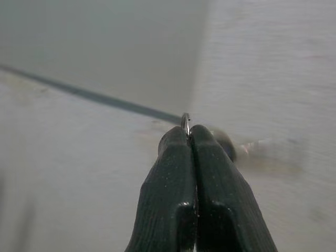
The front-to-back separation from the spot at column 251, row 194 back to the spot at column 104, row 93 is 0.17m.
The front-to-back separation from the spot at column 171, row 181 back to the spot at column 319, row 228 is 0.13m.
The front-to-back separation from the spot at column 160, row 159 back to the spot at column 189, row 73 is 0.12m.
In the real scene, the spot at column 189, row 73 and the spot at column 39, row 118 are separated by 0.22m, point to point.
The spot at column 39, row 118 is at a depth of 0.29m.
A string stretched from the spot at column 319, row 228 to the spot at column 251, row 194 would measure 0.18m.
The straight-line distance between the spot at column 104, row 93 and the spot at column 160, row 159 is 0.18m.
